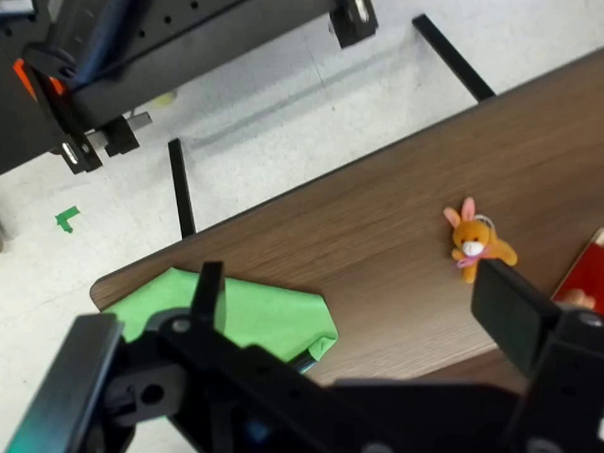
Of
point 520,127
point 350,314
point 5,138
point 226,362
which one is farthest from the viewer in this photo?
point 350,314

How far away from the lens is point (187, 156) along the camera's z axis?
48.08 inches

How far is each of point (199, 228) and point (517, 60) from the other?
2.980ft

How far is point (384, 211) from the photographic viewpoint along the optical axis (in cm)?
50.6

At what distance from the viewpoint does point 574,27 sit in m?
1.104

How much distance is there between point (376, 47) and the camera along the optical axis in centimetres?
113.3

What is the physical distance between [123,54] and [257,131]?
0.824 m

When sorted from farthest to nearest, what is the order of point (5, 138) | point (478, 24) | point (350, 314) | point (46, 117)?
point (478, 24)
point (350, 314)
point (5, 138)
point (46, 117)

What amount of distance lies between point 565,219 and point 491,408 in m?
0.486

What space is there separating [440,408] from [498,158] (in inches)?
17.42

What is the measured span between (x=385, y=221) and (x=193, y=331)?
0.418 metres

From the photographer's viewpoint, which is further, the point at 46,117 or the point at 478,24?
the point at 478,24

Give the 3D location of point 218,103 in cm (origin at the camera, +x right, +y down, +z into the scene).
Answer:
(-21.7, -31.6, 117.8)

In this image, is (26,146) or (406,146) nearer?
(26,146)

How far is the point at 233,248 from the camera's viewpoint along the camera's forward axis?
52.5cm

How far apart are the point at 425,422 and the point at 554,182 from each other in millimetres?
479

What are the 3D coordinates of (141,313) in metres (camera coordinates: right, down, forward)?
(-0.192, 0.103, 0.540)

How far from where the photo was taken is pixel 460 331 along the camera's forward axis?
0.559 metres

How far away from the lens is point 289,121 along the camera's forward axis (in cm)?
119.2

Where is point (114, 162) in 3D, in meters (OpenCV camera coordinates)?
(-0.509, -0.174, 1.229)

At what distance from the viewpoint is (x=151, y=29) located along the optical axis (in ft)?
1.240

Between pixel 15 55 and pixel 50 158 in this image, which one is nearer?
pixel 15 55

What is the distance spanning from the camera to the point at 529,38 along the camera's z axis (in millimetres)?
1114
